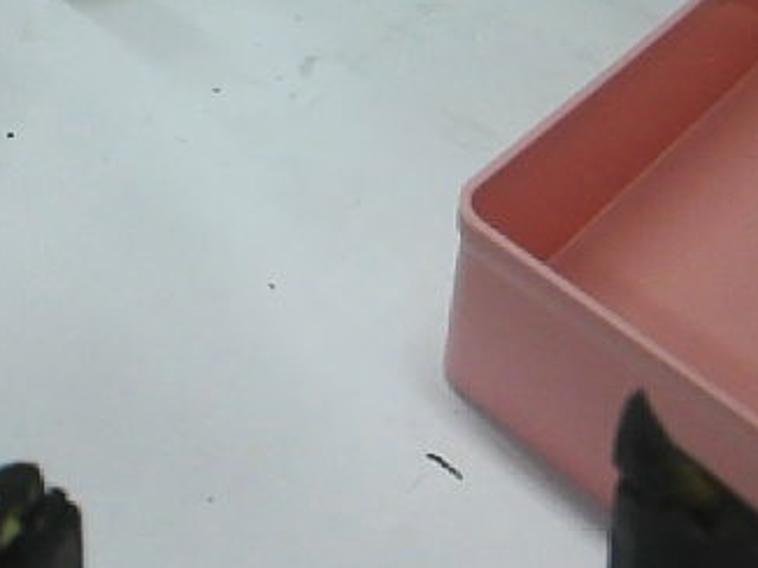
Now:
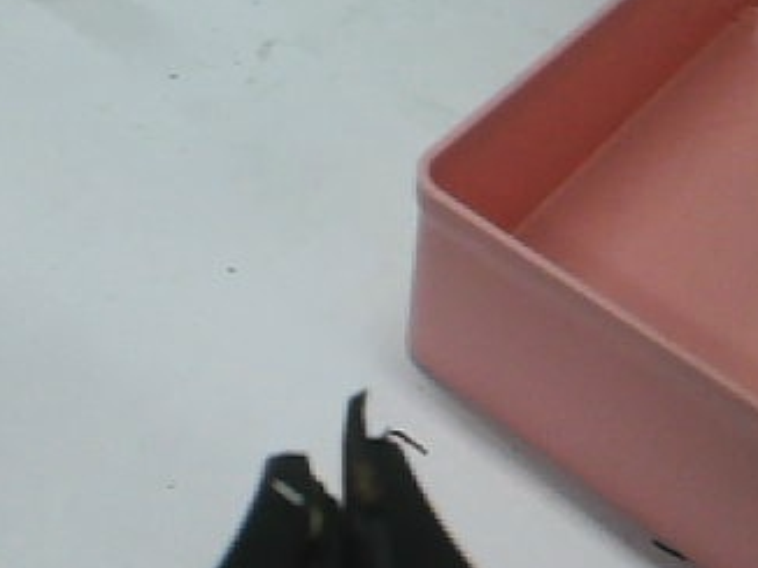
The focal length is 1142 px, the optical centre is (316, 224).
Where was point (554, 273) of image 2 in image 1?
[592, 309]
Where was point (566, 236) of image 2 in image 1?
[602, 266]
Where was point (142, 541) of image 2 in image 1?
[180, 554]
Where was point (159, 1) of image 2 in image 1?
[202, 14]
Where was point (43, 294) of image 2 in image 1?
[85, 306]
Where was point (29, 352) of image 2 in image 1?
[71, 364]
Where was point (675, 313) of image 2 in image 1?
[708, 341]
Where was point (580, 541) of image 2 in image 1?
out of view
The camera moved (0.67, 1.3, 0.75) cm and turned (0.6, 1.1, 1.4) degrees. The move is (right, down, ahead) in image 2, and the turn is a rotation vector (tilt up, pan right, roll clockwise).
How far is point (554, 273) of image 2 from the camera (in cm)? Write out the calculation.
In image 1: (592, 309)
Lens distortion: small
With the camera's turn undone = (592, 309) rotated by (-0.6, -1.1, -1.4) degrees = (571, 314)
Shift in y = 314 - 273 = 41 px
Pixels from centre = 314 - 224 = 90 px
Depth = (focal length · move down - pixels from centre · move ahead) / shift = (1142 · 1.3 - 90 · 0.75) / 41 = (1484.6 - 67.5) / 41 = 1417.1 / 41 = 34.6 cm
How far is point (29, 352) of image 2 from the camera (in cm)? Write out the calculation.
In image 1: (71, 364)
Lens distortion: small
With the camera's turn undone = (71, 364) rotated by (-0.6, -1.1, -1.4) degrees = (51, 383)
Shift in y = 383 - 352 = 31 px
Pixels from centre = 383 - 224 = 159 px
Depth = (focal length · move down - pixels from centre · move ahead) / shift = (1142 · 1.3 - 159 · 0.75) / 31 = (1484.6 - 119.25) / 31 = 1365.35 / 31 = 44.0 cm
